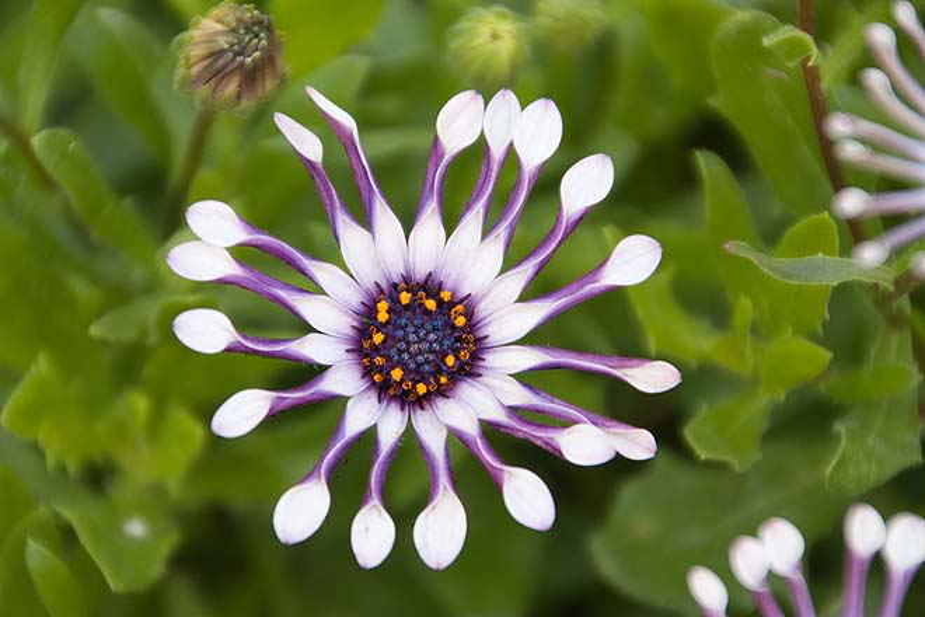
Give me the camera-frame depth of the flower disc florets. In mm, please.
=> 234 mm
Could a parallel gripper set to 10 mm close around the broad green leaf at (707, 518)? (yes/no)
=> no
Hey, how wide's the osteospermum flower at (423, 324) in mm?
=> 53 mm
